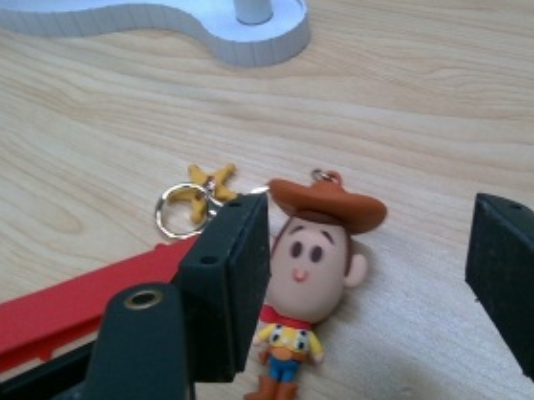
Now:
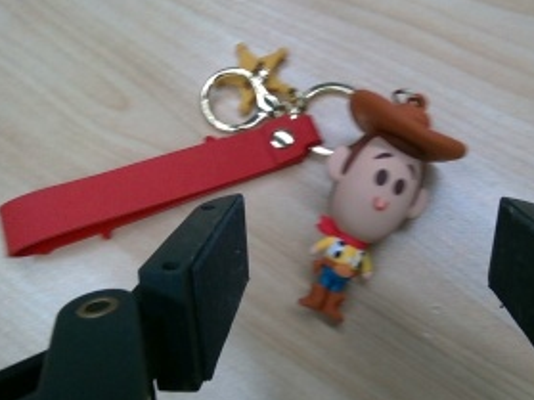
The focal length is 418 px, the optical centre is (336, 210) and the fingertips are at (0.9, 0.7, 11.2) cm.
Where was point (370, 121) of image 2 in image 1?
[291, 204]
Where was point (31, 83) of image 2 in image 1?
out of view
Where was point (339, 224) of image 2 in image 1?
[278, 309]
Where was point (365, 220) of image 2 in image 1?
[299, 297]
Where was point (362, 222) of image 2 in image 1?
[298, 301]
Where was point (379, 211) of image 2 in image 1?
[303, 282]
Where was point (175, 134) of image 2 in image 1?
[127, 248]
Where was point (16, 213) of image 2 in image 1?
out of view
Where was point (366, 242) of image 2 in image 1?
[309, 322]
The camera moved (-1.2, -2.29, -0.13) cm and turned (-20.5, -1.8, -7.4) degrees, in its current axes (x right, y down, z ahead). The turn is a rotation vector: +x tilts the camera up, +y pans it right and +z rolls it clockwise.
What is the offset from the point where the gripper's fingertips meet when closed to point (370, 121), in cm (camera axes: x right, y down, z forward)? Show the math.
Same point in image 1: (291, 204)
Lens distortion: small
Without the rotation = (291, 204) rotated by (20.5, 1.8, 7.4) degrees = (313, 42)
Disparity in y = 42 - 121 = -79 px
Pixels from centre = 42 - 210 = -168 px
Depth = (focal length · move down - pixels from centre · move ahead) / disparity = (418 · (-2.29) - (-168) · (-0.13)) / (-79) = (-957.22 - 21.84) / (-79) = -979.06 / (-79) = 12.4 cm
Right of the camera = (x - centre x) · depth / focal length = (370 - 336) · 12.4 / 418 = 1.0 cm
Down from the camera = (y - centre y) · depth / focal length = (121 - 210) · 12.4 / 418 = -2.6 cm
From the fingertips = (right, down, depth) - fingertips = (1.0, -2.6, 12.4) - (0.9, 0.7, 11.2) = (0.1, -3.3, 1.2) cm
Between the fingers? no
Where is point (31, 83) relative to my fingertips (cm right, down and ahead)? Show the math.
Same point in image 1: out of view, so can't triangulate
Depth by eye ≈ 15.7 cm
Right of the camera = (x - centre x) · depth / focal length = (31 - 336) · 15.7 / 418 = -11.5 cm
Down from the camera = (y - centre y) · depth / focal length = (83 - 210) · 15.7 / 418 = -4.8 cm
From the fingertips = (right, down, depth) - fingertips = (-11.5, -4.8, 15.7) - (0.9, 0.7, 11.2) = (-12.4, -5.5, 4.5) cm
Between the fingers? no
